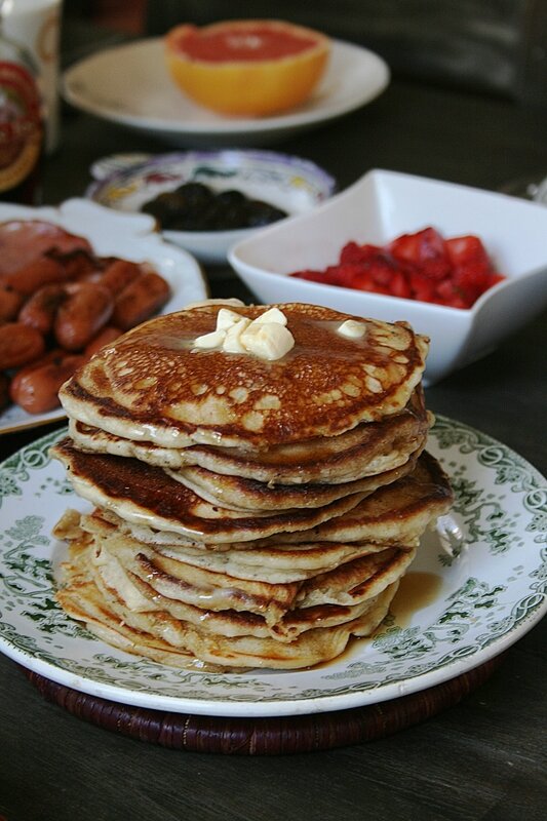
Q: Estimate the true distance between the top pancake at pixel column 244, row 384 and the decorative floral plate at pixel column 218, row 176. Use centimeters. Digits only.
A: 40.8
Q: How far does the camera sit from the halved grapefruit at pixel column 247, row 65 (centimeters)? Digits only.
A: 106.1
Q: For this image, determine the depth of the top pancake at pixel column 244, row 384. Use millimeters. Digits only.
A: 609
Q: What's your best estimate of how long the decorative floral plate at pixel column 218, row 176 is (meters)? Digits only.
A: 0.145
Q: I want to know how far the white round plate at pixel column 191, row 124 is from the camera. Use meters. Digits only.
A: 1.054
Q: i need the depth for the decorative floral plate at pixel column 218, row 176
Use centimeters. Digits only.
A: 99.5
